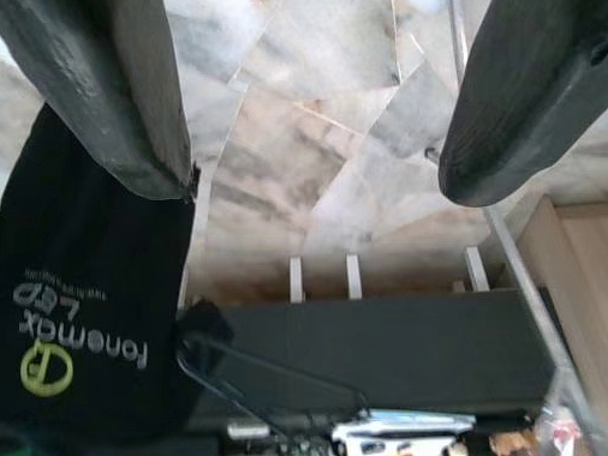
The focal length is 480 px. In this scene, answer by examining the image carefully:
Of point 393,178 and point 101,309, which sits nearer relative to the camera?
point 101,309

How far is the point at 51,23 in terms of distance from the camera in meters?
0.088

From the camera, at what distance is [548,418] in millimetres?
626

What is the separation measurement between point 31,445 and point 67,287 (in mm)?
240

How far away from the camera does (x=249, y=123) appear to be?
1.172 meters

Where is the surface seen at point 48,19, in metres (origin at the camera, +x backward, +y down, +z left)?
(-0.087, -0.038, 0.046)

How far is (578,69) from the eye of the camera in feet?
0.298

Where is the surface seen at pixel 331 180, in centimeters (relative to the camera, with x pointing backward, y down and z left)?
(-135.5, -13.2, -7.7)

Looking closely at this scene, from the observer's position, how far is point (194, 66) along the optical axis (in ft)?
3.407

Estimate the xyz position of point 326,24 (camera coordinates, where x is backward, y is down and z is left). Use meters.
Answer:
(-0.967, -0.407, -0.045)

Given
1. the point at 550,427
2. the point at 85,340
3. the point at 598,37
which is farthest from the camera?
the point at 85,340

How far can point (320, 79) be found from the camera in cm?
107.3

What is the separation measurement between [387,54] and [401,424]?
0.908 meters

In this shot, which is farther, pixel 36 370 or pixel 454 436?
pixel 454 436

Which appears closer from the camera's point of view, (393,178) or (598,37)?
(598,37)

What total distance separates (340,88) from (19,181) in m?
0.676

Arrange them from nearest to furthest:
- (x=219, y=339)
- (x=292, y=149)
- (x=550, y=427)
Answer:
(x=550, y=427)
(x=219, y=339)
(x=292, y=149)

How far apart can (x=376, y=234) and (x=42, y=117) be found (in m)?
1.022

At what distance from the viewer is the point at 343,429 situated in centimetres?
128.2

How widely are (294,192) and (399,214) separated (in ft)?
1.119

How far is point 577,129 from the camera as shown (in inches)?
3.32

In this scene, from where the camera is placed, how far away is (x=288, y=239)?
159.0cm

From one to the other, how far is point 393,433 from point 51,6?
4.527ft
